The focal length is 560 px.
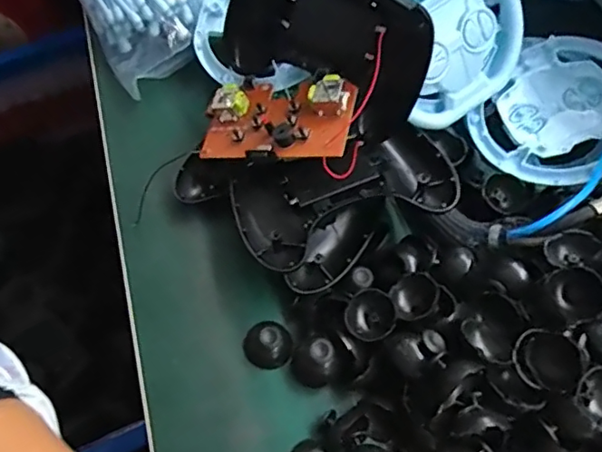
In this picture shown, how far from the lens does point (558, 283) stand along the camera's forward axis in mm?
289

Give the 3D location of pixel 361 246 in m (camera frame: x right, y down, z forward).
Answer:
(0.035, 0.012, 0.335)

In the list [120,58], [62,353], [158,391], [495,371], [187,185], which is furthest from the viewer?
[62,353]

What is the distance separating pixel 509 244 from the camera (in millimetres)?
317

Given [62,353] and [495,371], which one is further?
[62,353]

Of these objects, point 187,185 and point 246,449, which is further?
point 187,185

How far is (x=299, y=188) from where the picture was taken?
33.4cm

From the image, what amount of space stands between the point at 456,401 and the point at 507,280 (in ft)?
0.229

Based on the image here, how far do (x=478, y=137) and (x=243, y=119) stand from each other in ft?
0.507

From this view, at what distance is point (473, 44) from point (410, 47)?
72 mm

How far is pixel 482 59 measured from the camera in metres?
0.367

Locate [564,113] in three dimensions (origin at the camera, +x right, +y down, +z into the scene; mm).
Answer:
(169, -73, 373)

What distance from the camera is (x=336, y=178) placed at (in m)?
0.329

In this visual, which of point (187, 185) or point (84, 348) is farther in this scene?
point (84, 348)

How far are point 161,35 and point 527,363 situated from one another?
30.3cm

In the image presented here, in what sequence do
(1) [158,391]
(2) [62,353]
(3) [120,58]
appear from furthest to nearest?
(2) [62,353]
(3) [120,58]
(1) [158,391]

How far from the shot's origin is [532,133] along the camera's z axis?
369mm

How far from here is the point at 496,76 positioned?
373mm

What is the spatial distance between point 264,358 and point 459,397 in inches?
4.08

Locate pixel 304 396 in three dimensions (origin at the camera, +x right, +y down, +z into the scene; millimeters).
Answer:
(2, 95, 312)

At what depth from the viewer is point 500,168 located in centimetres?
36.6

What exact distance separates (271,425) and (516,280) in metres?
0.152

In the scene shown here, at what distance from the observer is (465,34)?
1.156 feet
